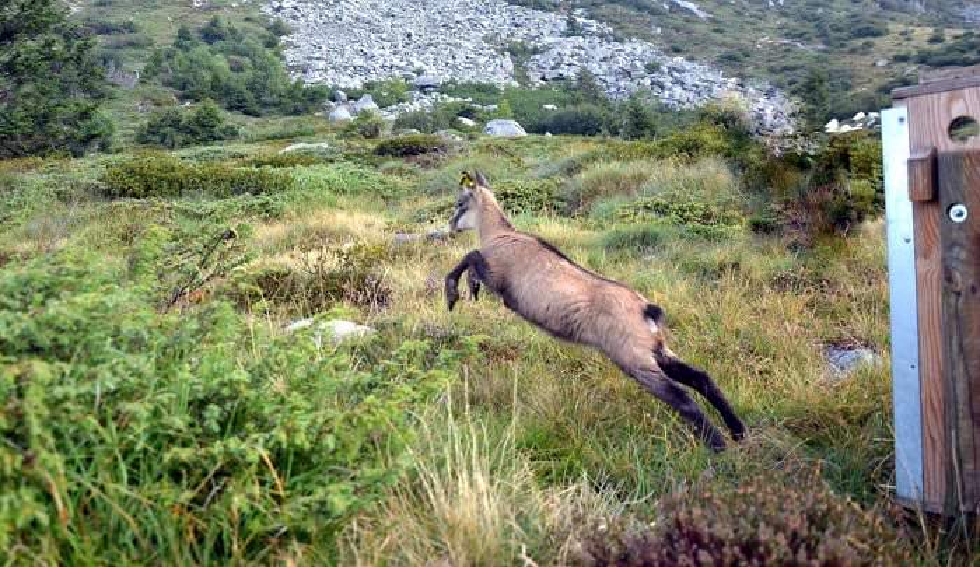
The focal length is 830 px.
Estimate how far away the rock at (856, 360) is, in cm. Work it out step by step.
Opposite edges: (827, 359), (878, 359)
Actual size ≈ 31.5 cm
Size in the image = 878 - 827 = 51 px
Depth = focal length × actual size / size in the image = 830 × 31.5 / 51 = 512.6 cm
